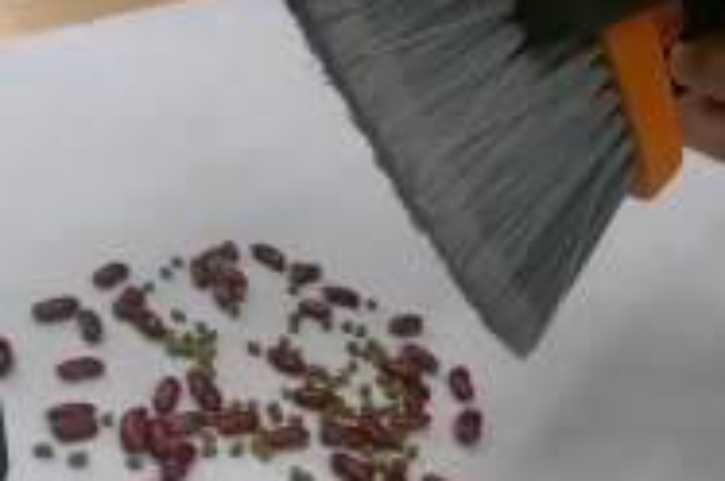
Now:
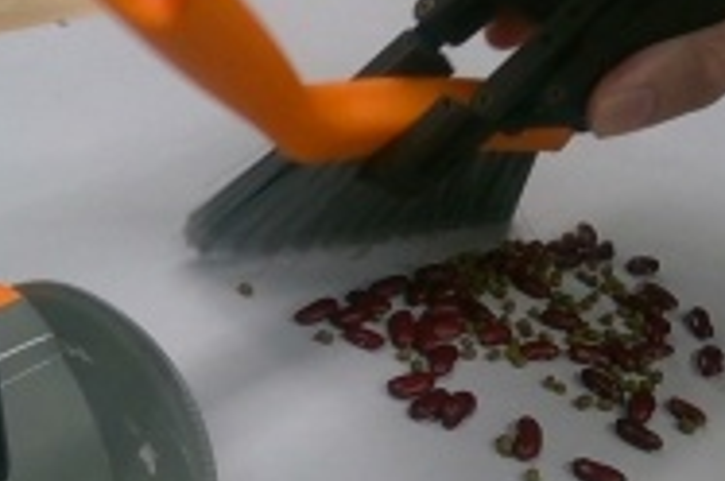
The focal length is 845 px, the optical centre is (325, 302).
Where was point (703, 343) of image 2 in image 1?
[463, 406]
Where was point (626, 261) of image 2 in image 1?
[389, 321]
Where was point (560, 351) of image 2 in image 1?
[310, 435]
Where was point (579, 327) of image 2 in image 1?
[333, 404]
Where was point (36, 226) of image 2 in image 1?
out of view
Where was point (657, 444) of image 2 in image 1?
out of view
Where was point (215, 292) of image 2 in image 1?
out of view
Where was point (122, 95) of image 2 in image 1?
out of view
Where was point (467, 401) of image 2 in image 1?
out of view
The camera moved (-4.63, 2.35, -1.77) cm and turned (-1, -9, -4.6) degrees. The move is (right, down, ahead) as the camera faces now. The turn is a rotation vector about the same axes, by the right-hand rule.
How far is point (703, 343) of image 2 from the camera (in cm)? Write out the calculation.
In image 1: (463, 406)
Lens distortion: small
Without the rotation = (463, 406) rotated by (1, 9, 4.6) degrees = (595, 411)
Shift in x = 595 − 703 = -108 px
Pixels from centre = 595 − 325 = 270 px
Depth = (focal length × move right − pixels from centre × move ahead) ÷ shift = (845 × (-4.63) − 270 × (-1.77)) ÷ (-108) = (-3912.35 − (-477.9)) ÷ (-108) = -3434.45 ÷ (-108) = 31.8 cm
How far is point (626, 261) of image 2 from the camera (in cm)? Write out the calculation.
In image 1: (389, 321)
Lens distortion: small
Without the rotation = (389, 321) rotated by (1, 9, 4.6) degrees = (524, 317)
Shift in x = 524 − 626 = -102 px
Pixels from centre = 524 − 325 = 199 px
Depth = (focal length × move right − pixels from centre × move ahead) ÷ shift = (845 × (-4.63) − 199 × (-1.77)) ÷ (-102) = (-3912.35 − (-352.23)) ÷ (-102) = -3560.12 ÷ (-102) = 34.9 cm
